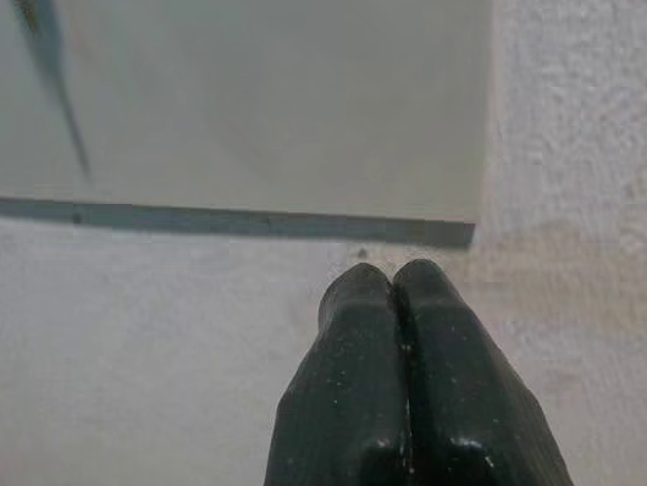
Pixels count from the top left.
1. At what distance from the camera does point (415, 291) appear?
Roughly 0.083 m from the viewpoint.
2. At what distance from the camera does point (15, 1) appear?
Roughly 0.164 m from the viewpoint.
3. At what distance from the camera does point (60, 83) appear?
Roughly 0.174 m from the viewpoint.
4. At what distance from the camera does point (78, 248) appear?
Roughly 0.215 m from the viewpoint.
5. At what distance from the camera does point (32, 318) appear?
Roughly 0.251 m from the viewpoint.
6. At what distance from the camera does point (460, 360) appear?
Roughly 0.065 m from the viewpoint.
